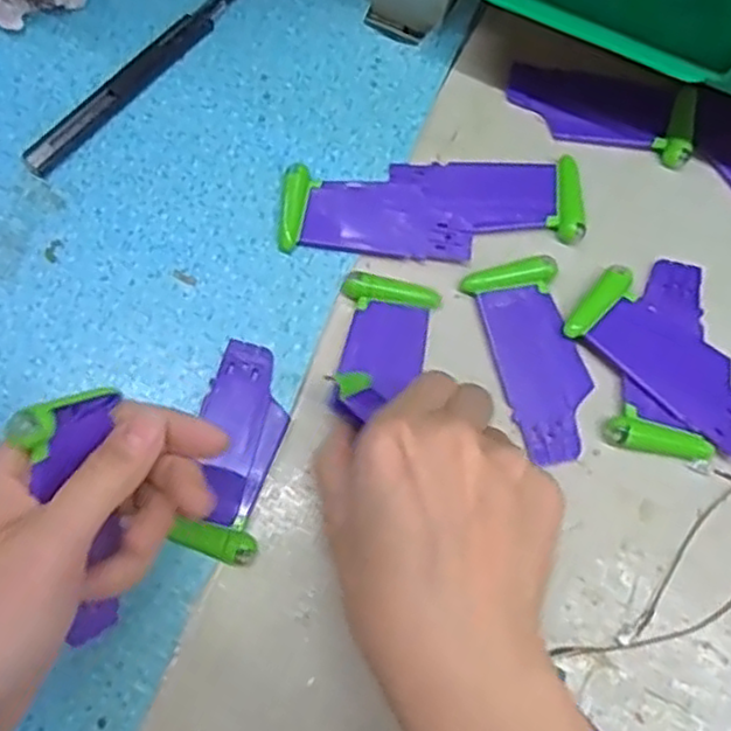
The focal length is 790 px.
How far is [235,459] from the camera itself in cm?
34.0

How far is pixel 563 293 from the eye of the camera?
0.378m

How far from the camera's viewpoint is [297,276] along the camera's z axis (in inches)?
14.56

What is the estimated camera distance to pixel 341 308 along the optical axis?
36.7 centimetres

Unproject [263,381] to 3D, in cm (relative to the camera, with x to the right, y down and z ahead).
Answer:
(-4.8, 0.5, 35.3)

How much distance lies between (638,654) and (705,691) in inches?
1.08

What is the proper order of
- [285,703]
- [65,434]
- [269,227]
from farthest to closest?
[269,227], [285,703], [65,434]

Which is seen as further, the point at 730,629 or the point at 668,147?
the point at 668,147

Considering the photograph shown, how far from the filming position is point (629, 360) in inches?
14.50

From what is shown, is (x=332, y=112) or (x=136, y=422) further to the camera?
(x=332, y=112)

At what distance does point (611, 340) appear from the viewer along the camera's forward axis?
369 millimetres

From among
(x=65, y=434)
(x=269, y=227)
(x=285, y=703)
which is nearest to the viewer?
(x=65, y=434)

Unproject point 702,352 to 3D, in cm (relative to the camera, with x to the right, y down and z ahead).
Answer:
(14.7, -1.0, 37.6)

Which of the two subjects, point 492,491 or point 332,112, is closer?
point 492,491

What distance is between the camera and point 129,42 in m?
0.388

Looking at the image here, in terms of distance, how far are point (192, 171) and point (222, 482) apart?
154 mm

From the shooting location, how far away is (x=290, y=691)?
32.9 cm

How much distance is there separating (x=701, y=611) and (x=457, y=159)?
0.222m

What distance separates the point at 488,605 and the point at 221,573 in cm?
12.2

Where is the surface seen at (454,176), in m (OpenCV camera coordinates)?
(0.042, -0.095, 0.386)

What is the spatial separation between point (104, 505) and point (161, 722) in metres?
0.117

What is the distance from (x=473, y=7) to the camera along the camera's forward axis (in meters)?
0.413

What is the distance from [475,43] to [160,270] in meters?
0.205
